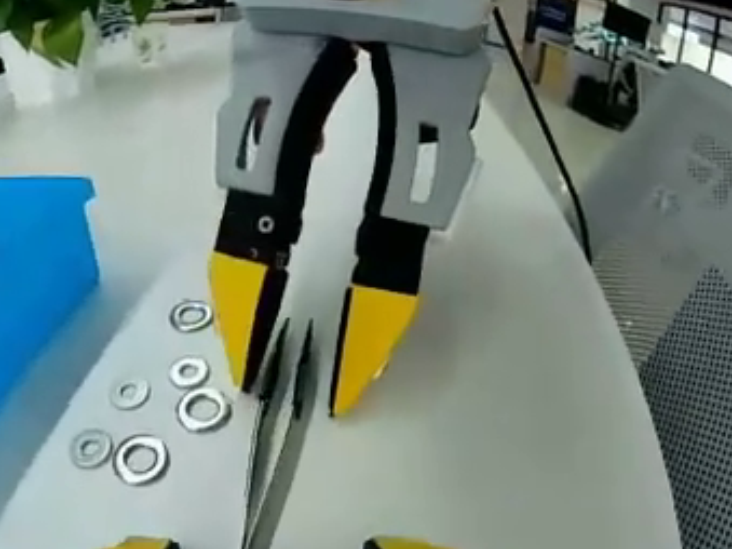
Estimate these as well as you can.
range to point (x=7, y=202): 18.0 cm
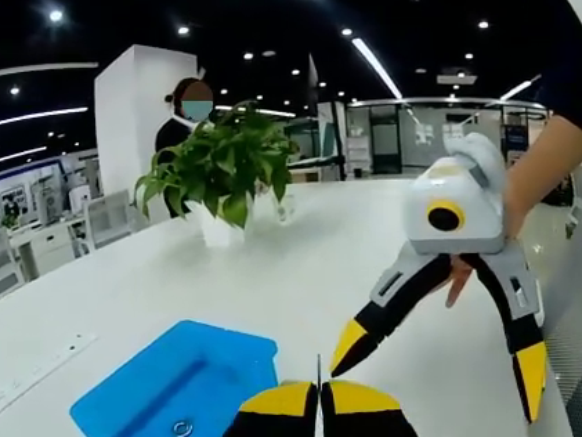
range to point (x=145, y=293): 48.7 cm
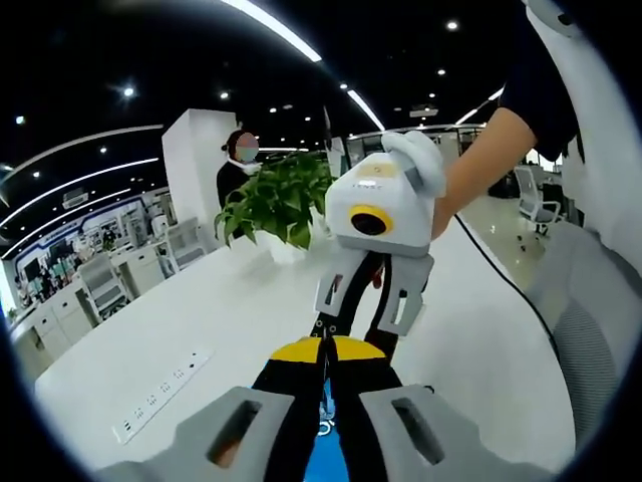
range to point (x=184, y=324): 40.6 cm
